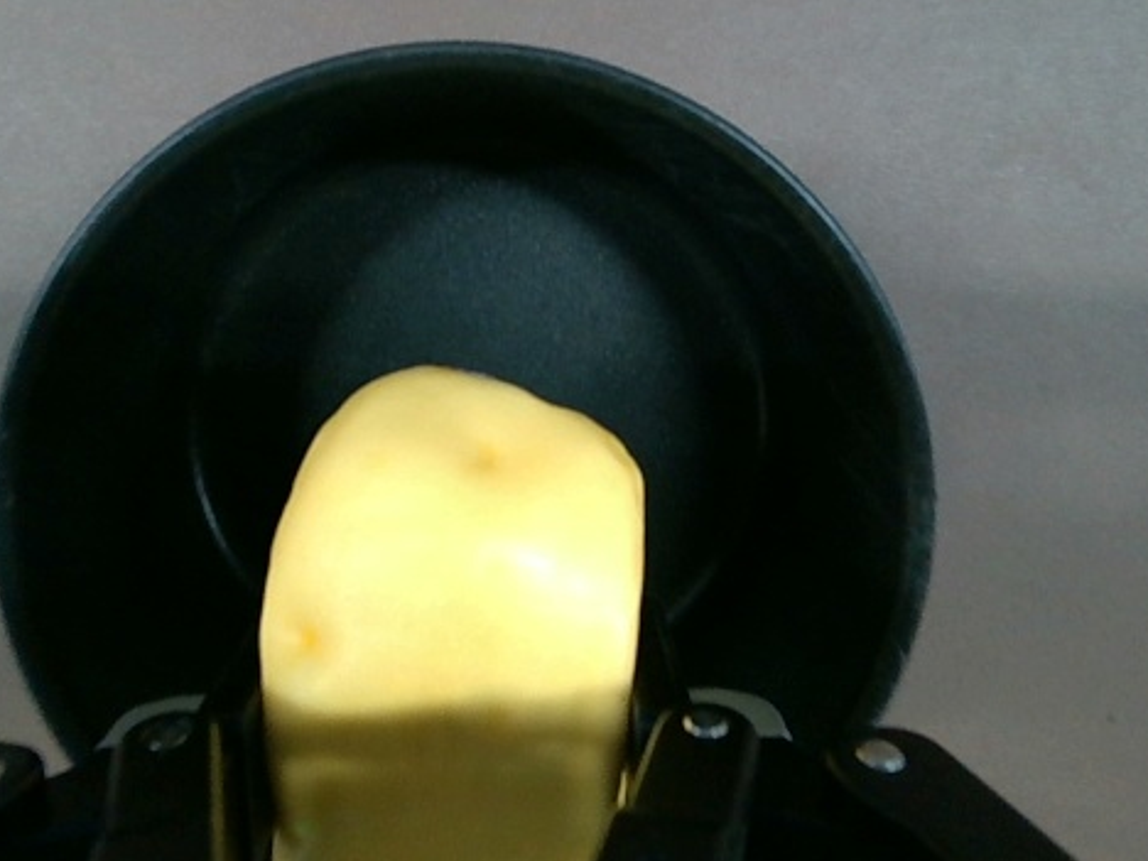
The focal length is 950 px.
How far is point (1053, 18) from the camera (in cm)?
24.9
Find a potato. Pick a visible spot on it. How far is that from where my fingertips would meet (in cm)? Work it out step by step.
Where the fingertips would meet: at (460, 641), depth: about 16.4 cm
Potato: at (455, 631), depth: about 12.6 cm
Ahead = object depth - fingertip depth = 12.6 - 16.4 = -3.8 cm
Right of the fingertips: about 0.2 cm
Down from the fingertips: about -1.5 cm
Straight-line distance = sqrt(ahead^2 + right^2 + down^2) = sqrt((-3.8)^2 + 0.2^2 + (-1.5)^2) = 4.1 cm
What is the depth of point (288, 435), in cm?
25.3
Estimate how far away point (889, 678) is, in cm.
17.4
